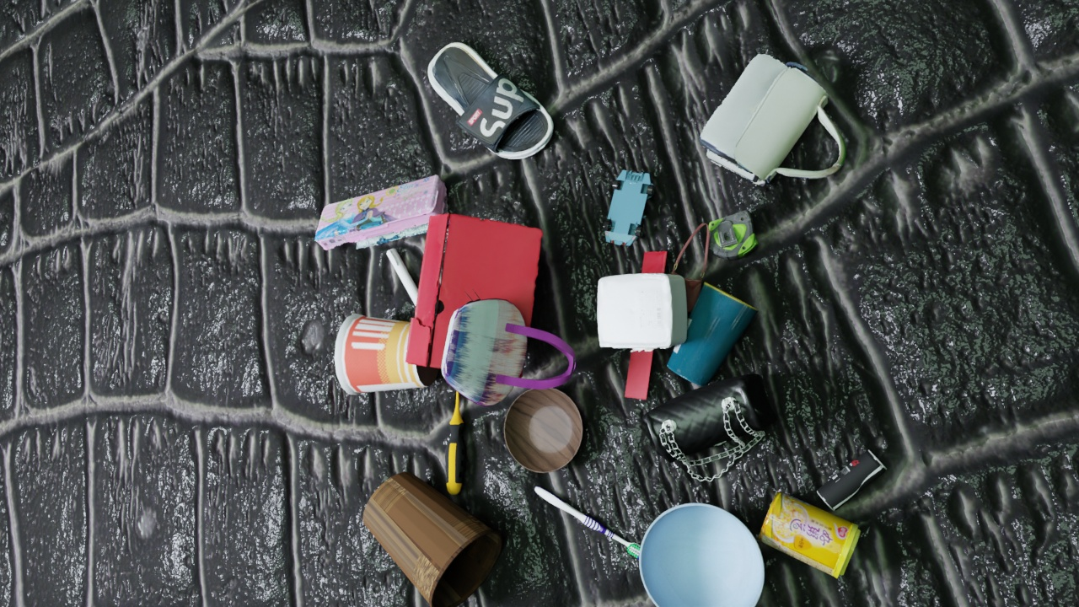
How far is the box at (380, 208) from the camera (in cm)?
126.2
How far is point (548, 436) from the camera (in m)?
1.08
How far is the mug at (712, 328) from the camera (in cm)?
100.9
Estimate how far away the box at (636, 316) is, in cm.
101.5
